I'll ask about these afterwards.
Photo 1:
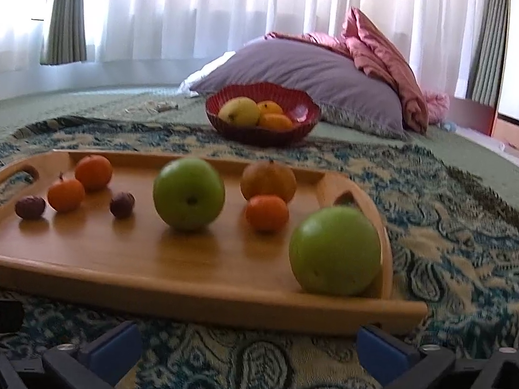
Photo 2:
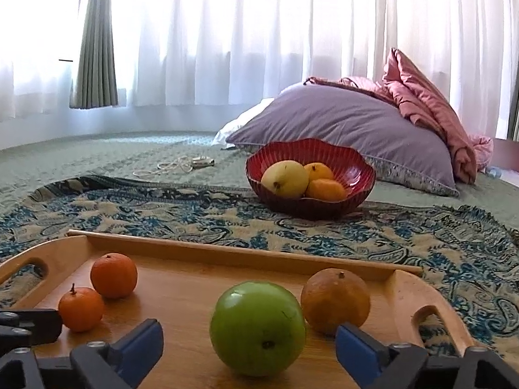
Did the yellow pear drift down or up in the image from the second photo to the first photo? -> up
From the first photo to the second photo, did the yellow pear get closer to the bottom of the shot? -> yes
